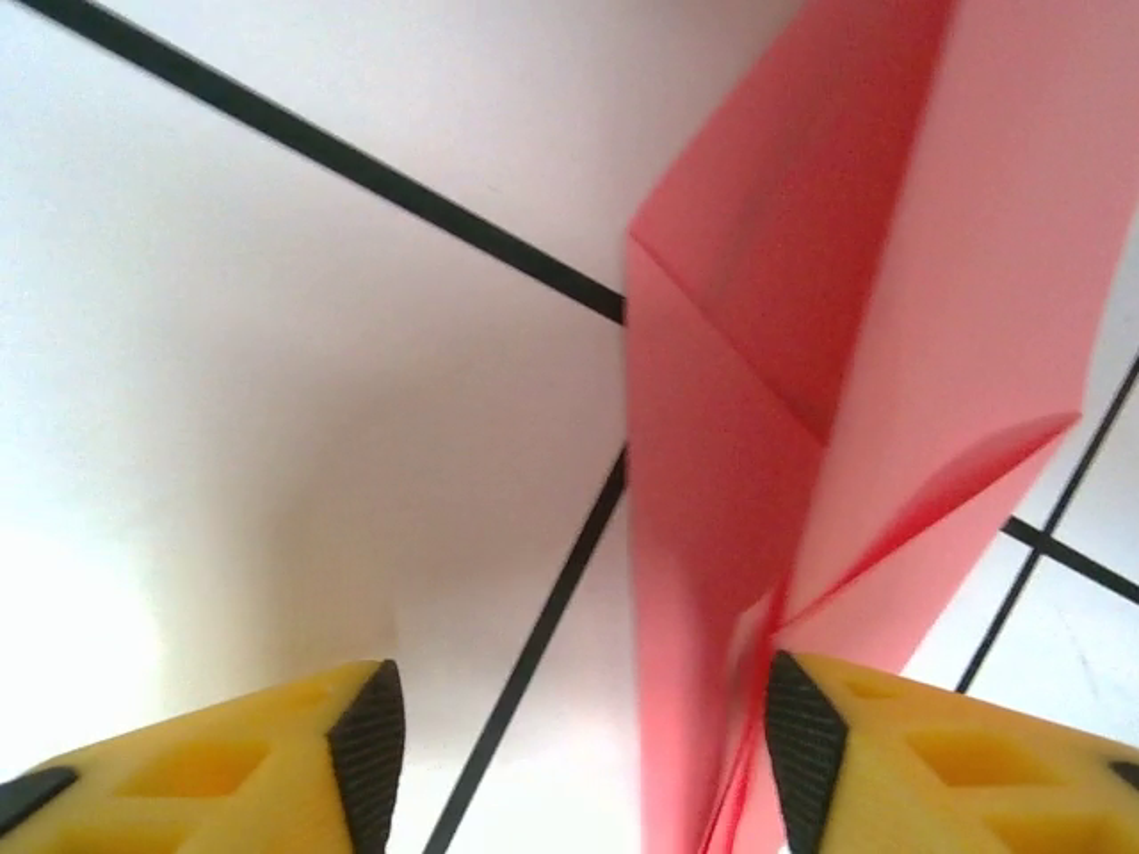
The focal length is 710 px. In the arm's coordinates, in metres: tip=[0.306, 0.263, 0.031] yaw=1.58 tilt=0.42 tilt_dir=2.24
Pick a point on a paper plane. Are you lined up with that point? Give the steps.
Paper plane: at (837, 356)
Going straight down, the gripper lands at: (538, 623)
Offset right in the image ≈ 0.053 m
Offset up in the image ≈ 0.041 m
Image right, in the arm's axes = (cos(yaw), sin(yaw)) = (cos(1.58), sin(1.58)) = (-0.009, 1.000)
Image up, in the arm's axes = (-sin(yaw), cos(yaw)) = (-1.000, -0.009)
Move = offset right × image right + offset up × image up = 0.053 × (-0.009, 1.000) + 0.041 × (-1.000, -0.009) = (-0.041, 0.053) m
Target = tip + move = (0.306, 0.263) + (-0.041, 0.053) = (0.265, 0.316) m
Distance to move = √((-0.041)² + 0.053²) = 0.067 m
Lined up (within 0.02 m)? 0.067 ≥ 0.02, so no
